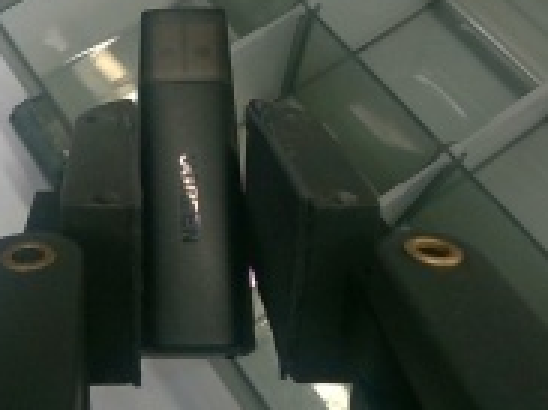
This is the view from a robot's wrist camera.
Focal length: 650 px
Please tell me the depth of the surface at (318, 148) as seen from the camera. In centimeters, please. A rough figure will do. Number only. 9
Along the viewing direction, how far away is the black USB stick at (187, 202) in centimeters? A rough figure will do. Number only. 10
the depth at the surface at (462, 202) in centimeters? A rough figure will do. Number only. 15
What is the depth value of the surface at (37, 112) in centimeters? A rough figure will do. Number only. 14
